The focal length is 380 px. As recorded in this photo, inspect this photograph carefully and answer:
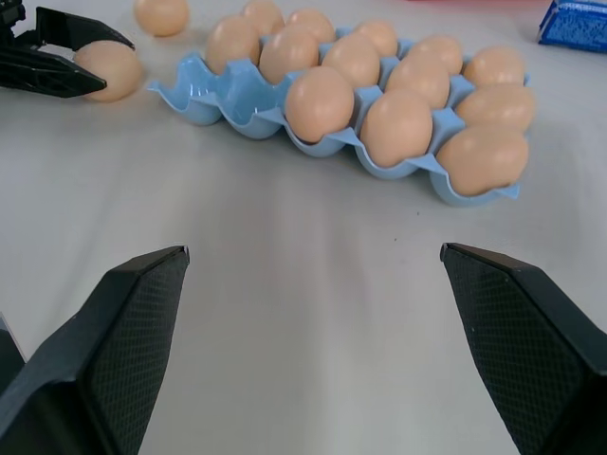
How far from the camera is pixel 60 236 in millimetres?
202

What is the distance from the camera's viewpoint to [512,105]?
0.218 meters

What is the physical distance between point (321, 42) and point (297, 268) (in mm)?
182

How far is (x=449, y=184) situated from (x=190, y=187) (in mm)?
150

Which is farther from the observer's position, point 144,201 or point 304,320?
point 144,201

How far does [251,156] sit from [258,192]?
0.112 feet

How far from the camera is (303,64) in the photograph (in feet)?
0.840

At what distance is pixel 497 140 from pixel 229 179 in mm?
153

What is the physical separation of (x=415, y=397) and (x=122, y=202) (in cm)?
18.5

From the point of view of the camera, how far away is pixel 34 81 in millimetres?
258

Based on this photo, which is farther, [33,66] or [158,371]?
[33,66]

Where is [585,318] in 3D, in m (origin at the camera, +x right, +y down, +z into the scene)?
(0.049, 0.016, 0.062)

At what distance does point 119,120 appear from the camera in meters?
0.270

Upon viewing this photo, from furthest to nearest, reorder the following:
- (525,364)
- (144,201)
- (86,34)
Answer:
(86,34) → (144,201) → (525,364)

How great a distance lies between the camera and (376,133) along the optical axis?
210 mm

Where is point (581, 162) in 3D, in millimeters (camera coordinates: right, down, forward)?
(195, -44, 253)

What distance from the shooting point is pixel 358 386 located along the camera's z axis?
15.3cm

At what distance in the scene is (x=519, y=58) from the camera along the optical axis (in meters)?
0.260

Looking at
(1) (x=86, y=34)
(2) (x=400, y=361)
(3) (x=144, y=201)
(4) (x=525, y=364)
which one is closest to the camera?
(4) (x=525, y=364)

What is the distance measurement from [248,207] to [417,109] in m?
0.110

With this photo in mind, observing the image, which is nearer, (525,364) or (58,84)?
(525,364)

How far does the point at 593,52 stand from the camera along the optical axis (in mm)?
371

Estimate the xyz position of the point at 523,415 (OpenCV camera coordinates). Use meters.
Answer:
(0.041, 0.035, 0.068)
